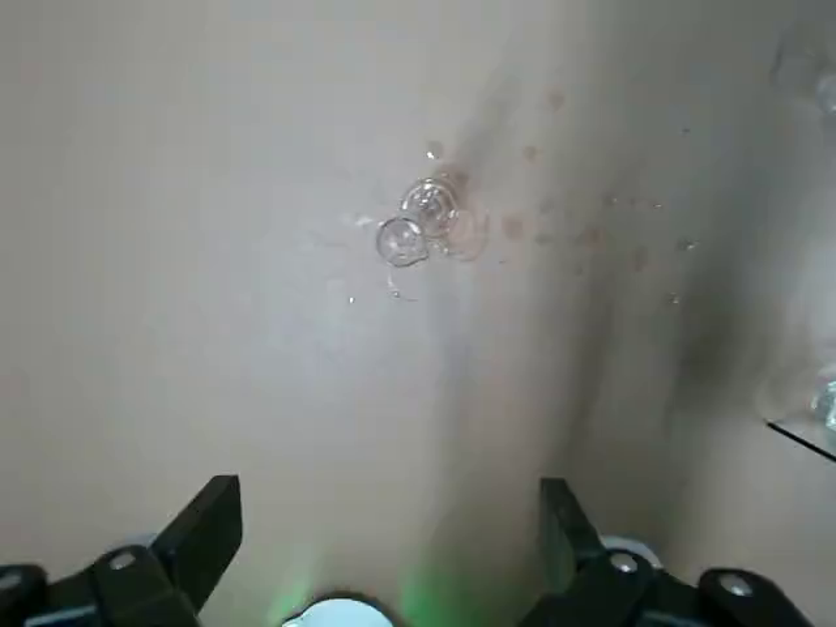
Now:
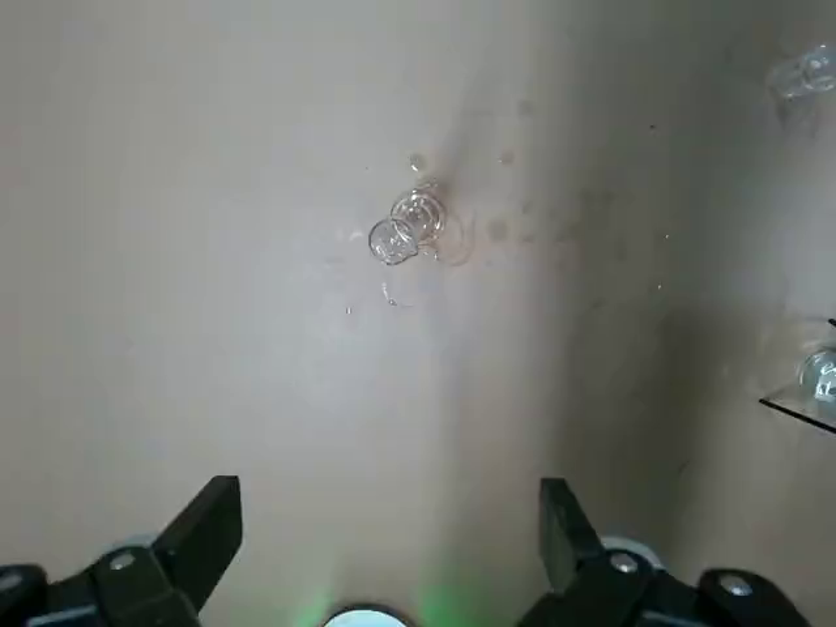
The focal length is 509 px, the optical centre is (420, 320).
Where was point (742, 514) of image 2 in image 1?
[738, 533]
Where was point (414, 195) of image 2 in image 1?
[428, 184]
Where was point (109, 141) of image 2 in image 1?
[110, 105]
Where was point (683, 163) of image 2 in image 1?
[714, 172]
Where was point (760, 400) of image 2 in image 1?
[768, 423]
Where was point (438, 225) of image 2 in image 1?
[451, 217]
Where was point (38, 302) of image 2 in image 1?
[29, 269]
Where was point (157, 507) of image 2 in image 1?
[144, 485]
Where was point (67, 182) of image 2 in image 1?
[64, 145]
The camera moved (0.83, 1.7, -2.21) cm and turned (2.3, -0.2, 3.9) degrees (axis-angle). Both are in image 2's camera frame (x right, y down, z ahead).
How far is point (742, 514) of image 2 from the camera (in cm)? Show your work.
Same point in image 1: (738, 533)
Lens distortion: small
Without the rotation = (738, 533) rotated by (-2.3, 0.2, -3.9) degrees = (761, 535)
Shift in y = 535 - 514 = 21 px
Pixels from centre = 535 - 320 = 215 px
Depth = (focal length · move down - pixels from centre · move ahead) / shift = (509 · 1.7 - 215 · (-2.21)) / 21 = (865.3 - (-475.15)) / 21 = 1340.45 / 21 = 63.8 cm
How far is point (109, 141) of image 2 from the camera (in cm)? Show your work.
Same point in image 1: (110, 105)
Lens distortion: small
Without the rotation = (110, 105) rotated by (-2.3, 0.2, -3.9) degrees = (104, 150)
Shift in y = 150 - 141 = 9 px, too small to triangulate
Depth by eye ≈ 55.6 cm
